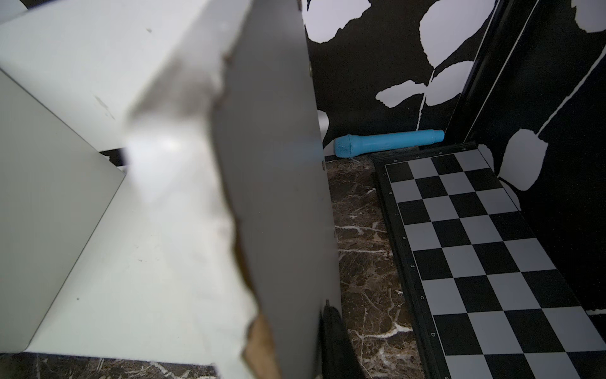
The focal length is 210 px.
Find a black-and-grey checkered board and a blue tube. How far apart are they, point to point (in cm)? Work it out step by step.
Black-and-grey checkered board: pixel (503, 322), depth ≈ 25.1 cm
Blue tube: pixel (350, 145), depth ≈ 45.7 cm
Gap across the image ≈ 27.5 cm
Depth gap = 45.7 − 25.1 = 20.6 cm
Straight-line distance = √(gap across the image² + depth gap²) = √(27.5² + 20.6²) = 34.4 cm
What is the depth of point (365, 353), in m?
0.296
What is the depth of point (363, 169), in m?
0.457
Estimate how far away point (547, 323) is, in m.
0.243
